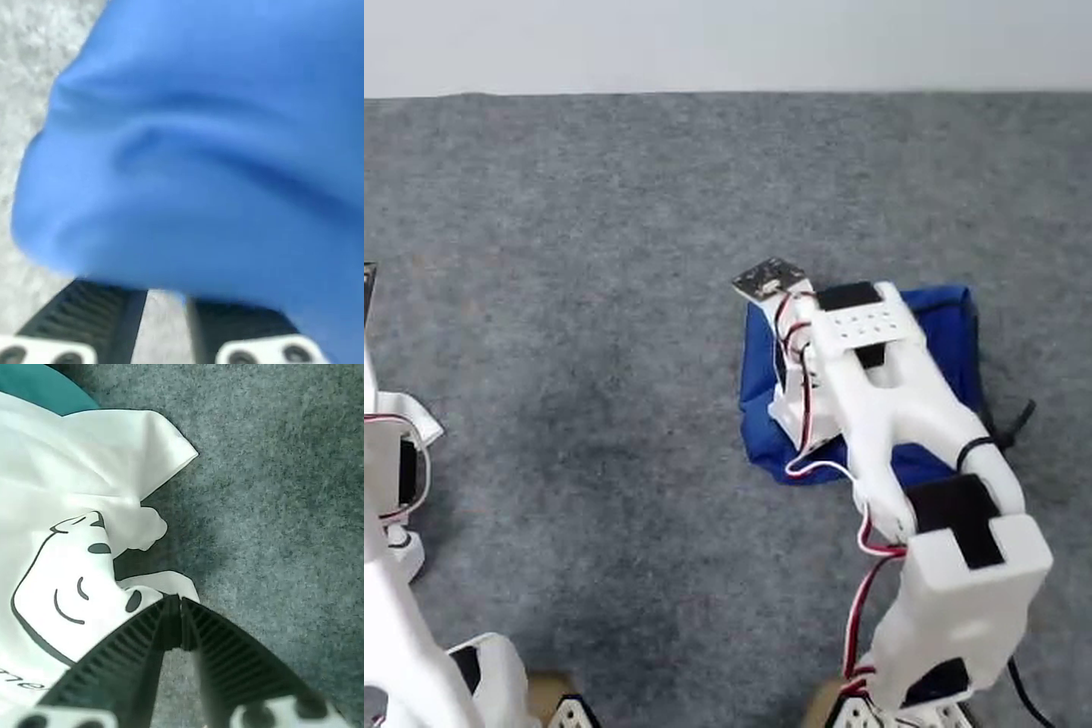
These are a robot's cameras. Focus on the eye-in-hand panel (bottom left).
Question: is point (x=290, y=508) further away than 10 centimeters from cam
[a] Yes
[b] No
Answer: a

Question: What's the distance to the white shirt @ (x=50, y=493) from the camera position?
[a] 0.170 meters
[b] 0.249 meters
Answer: a

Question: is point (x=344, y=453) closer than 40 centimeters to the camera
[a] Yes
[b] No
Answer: a

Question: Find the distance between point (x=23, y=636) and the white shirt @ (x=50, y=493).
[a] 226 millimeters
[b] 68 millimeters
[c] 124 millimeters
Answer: b

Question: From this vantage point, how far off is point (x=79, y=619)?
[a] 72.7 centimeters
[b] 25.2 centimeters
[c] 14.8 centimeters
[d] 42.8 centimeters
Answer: c

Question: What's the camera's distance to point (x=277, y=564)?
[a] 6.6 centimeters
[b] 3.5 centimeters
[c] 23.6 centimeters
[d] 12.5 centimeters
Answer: c

